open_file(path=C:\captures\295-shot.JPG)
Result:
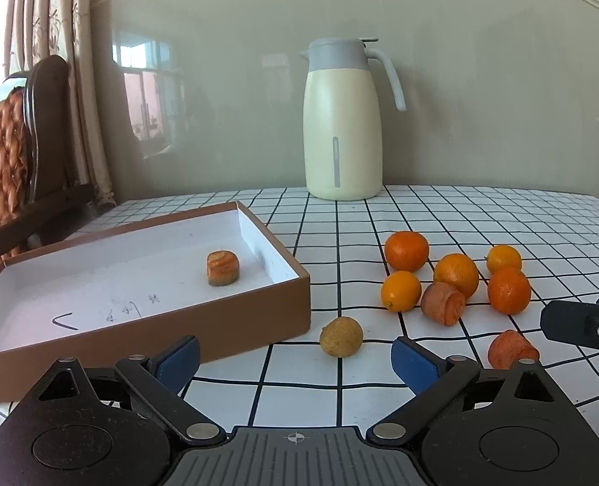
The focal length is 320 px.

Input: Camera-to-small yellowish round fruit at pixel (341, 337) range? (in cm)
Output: 18.3 centimeters
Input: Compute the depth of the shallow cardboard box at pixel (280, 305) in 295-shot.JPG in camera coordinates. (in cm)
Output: 19.9 centimeters
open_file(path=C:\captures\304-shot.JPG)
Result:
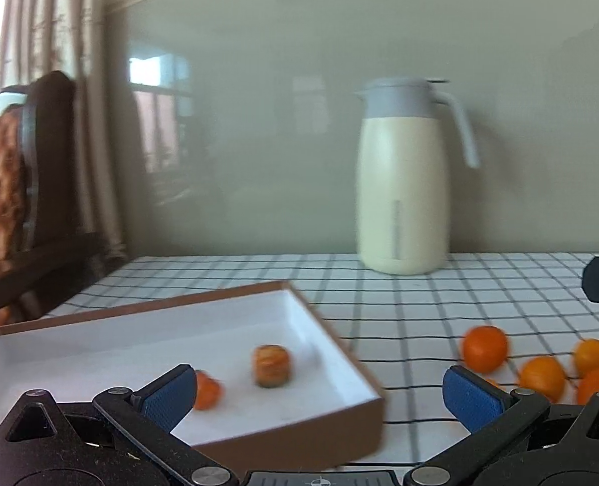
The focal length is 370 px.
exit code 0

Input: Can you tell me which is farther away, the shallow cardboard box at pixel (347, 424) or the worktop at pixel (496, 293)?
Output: the worktop
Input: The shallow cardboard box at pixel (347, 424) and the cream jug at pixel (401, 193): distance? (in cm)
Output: 34.4 centimeters
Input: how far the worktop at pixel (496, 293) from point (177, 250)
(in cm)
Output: 56.4 centimeters
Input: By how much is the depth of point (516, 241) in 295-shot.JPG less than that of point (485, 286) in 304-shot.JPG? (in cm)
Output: 10.5 centimeters
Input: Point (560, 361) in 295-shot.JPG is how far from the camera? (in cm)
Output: 15.4 centimeters
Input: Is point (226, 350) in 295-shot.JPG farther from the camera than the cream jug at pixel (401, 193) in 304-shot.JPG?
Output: no
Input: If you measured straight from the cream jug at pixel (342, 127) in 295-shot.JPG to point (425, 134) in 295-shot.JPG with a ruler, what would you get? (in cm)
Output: 22.0 centimeters
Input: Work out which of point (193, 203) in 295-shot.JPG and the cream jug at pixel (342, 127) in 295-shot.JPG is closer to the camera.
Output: the cream jug at pixel (342, 127) in 295-shot.JPG
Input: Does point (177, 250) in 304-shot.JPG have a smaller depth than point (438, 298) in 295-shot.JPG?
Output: no
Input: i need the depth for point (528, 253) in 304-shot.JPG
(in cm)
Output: 54.2 centimeters
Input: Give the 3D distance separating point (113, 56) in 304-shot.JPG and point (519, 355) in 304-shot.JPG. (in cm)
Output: 84.2 centimeters
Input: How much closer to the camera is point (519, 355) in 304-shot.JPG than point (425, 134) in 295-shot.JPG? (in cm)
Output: 29.0 centimeters
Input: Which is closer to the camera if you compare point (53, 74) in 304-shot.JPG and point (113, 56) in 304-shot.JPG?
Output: point (53, 74) in 304-shot.JPG
